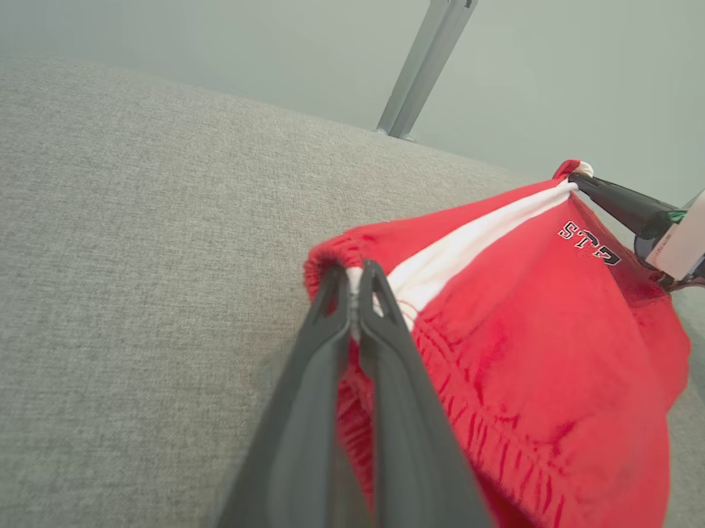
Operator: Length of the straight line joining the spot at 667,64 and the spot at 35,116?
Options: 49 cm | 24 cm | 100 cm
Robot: 100 cm
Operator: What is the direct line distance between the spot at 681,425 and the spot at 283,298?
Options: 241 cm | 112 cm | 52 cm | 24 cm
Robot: 24 cm
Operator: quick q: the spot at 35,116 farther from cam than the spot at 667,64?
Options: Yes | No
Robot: No
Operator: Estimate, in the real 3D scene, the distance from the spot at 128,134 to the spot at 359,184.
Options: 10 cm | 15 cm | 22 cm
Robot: 15 cm
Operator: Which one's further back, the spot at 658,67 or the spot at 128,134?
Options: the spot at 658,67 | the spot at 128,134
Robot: the spot at 658,67
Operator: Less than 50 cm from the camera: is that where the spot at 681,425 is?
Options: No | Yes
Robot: Yes
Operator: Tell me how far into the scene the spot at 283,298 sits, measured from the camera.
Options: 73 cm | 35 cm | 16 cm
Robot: 16 cm
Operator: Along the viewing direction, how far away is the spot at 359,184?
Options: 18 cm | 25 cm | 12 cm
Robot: 25 cm
